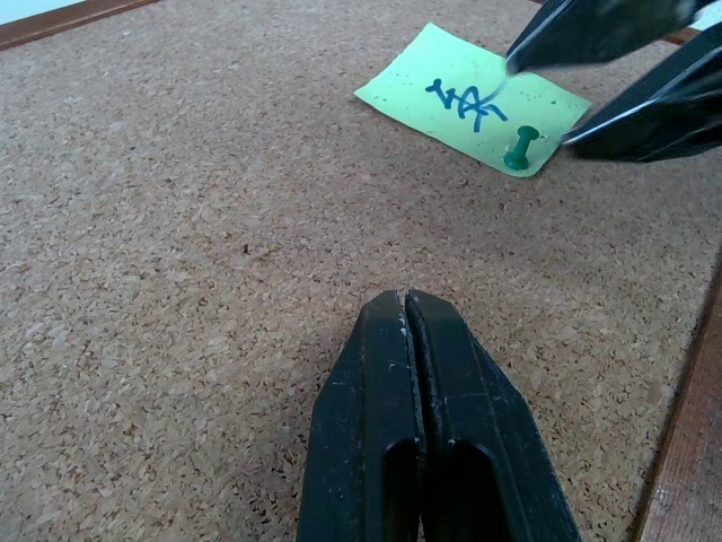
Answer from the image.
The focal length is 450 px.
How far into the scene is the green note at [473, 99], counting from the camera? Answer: 17.1 centimeters
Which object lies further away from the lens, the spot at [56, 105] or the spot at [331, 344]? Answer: The spot at [56, 105]
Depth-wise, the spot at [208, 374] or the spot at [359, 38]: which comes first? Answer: The spot at [208, 374]
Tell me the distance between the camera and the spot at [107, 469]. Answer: 8.5 centimeters
